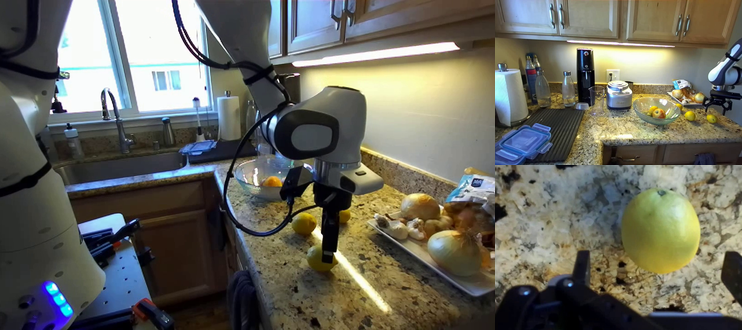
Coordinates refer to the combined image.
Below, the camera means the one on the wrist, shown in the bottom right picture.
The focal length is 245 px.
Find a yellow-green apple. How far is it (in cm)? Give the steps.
Location: (660, 231)
Edges: (660, 188), (660, 274)
Size in the image = 274 − 188 = 86 px
True size ≈ 6.1 cm
Distance = focal length × true size ÷ size in the image = 245 × 6.1 ÷ 86 = 17.4 cm
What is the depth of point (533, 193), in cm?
21.1
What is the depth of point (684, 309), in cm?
24.3
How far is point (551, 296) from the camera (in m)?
0.113
